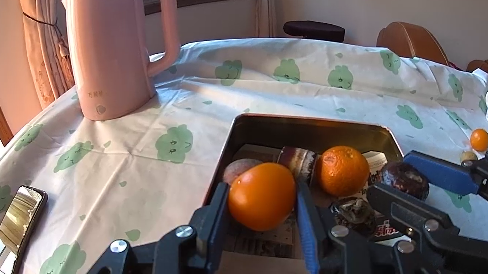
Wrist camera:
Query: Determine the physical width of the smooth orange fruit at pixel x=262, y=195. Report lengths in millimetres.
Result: Roughly 34 mm.
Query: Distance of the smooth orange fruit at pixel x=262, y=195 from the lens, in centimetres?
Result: The smooth orange fruit at pixel x=262, y=195 sits about 10.1 cm away.
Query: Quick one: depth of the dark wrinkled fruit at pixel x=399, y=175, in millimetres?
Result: 114 mm from the camera.
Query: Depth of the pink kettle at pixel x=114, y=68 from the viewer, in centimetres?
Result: 25.6 cm or so.
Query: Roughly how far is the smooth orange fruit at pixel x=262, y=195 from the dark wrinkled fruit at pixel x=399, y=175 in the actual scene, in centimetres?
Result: 8.3 cm or so.
